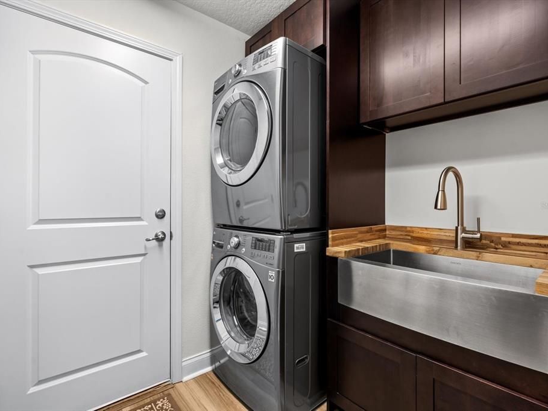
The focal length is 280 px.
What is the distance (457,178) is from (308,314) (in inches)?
42.6

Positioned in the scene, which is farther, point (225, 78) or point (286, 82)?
point (225, 78)

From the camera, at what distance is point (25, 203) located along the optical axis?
4.51ft

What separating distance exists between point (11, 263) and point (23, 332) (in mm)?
356

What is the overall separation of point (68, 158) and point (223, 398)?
5.35 feet

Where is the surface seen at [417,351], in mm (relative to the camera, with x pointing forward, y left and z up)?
(1170, -593, -603)

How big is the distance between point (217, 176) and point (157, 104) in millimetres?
589

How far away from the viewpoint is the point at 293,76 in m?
1.45

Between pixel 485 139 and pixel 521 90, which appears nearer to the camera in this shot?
pixel 521 90

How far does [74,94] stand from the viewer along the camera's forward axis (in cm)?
149

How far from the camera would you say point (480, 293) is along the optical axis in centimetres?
99

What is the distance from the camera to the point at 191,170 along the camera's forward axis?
75.4 inches

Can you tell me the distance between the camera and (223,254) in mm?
1739

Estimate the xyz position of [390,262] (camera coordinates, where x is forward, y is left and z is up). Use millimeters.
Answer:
(1788, -740, -361)

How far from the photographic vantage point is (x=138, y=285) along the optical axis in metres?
1.71

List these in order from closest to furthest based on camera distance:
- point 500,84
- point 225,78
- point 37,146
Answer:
point 500,84 → point 37,146 → point 225,78

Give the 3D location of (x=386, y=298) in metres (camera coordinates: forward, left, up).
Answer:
(1.24, -0.49, -0.41)

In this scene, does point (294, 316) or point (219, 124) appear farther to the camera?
point (219, 124)

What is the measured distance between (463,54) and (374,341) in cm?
136

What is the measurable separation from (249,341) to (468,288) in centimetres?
111

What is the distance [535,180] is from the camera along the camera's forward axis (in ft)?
4.57

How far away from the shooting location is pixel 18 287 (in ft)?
4.46

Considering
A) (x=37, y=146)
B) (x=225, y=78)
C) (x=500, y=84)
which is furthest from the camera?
(x=225, y=78)
